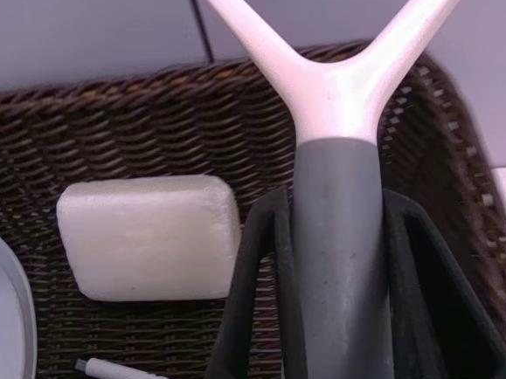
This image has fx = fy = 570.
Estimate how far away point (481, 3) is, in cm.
24.4
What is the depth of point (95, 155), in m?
0.29
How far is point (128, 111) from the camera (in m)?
0.27
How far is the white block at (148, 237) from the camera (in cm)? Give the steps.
Physical size: about 6.5 cm
Endpoints: (146, 178), (151, 299)
Size in pixels = sqrt((151 - 146)^2 + (299 - 178)^2) = 121 px
Depth = focal length * physical size / size in pixels = 570 * 6.5 / 121 = 30.6 cm
